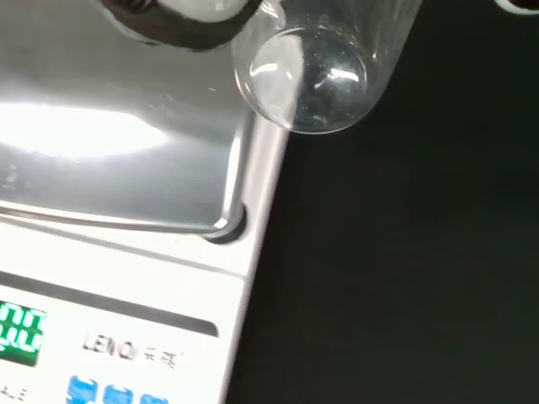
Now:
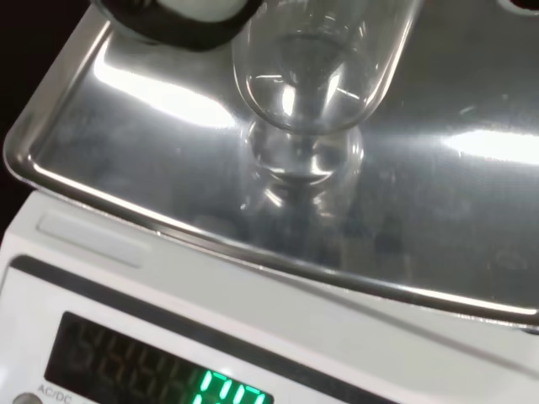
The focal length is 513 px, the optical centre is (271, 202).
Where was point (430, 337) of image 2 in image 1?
[160, 258]
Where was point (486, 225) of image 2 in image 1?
[187, 175]
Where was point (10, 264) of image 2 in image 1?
out of view
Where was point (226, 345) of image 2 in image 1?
[5, 281]
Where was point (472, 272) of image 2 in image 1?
[174, 206]
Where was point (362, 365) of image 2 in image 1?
[108, 282]
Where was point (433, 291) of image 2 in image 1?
[144, 221]
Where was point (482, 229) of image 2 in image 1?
[184, 178]
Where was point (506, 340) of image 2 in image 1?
[213, 253]
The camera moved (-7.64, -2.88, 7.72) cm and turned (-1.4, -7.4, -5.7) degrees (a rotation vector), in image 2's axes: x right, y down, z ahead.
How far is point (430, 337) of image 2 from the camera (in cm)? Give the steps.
In image 1: (160, 258)
Lens distortion: small
Corrected for the turn = (160, 258) rotated by (1.4, 7.4, 5.7) degrees = (224, 237)
Disparity in x = 224 - 430 = -206 px
Pixels from centre = 224 - 271 = -47 px
Depth = (focal length * move right - pixels from centre * move ahead) / disparity = (513 * (-7.64) - (-47) * 7.72) / (-206) = (-3919.32 - (-362.84)) / (-206) = -3556.48 / (-206) = 17.3 cm
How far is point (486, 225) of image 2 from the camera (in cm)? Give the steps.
In image 1: (187, 175)
Lens distortion: small
Corrected for the turn = (187, 175) rotated by (1.4, 7.4, 5.7) degrees = (257, 158)
Disparity in x = 257 - 486 = -229 px
Pixels from centre = 257 - 271 = -14 px
Depth = (focal length * move right - pixels from centre * move ahead) / disparity = (513 * (-7.64) - (-14) * 7.72) / (-229) = (-3919.32 - (-108.08)) / (-229) = -3811.24 / (-229) = 16.6 cm
